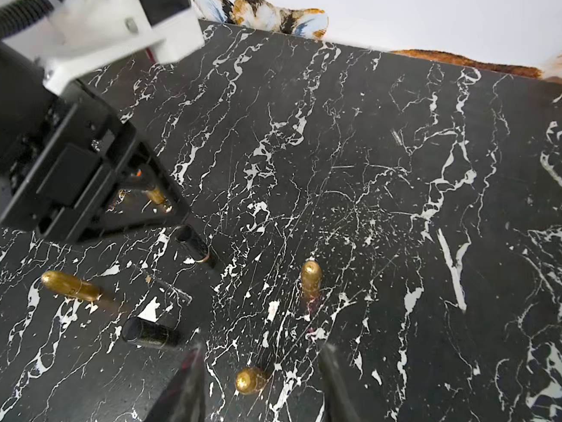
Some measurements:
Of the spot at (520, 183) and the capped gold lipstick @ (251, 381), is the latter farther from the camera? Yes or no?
no
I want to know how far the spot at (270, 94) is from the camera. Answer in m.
0.450
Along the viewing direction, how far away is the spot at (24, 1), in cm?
10.6
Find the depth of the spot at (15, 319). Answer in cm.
33.0
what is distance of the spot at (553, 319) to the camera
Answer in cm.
29.0
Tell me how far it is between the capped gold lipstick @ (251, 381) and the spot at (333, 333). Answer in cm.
10.5
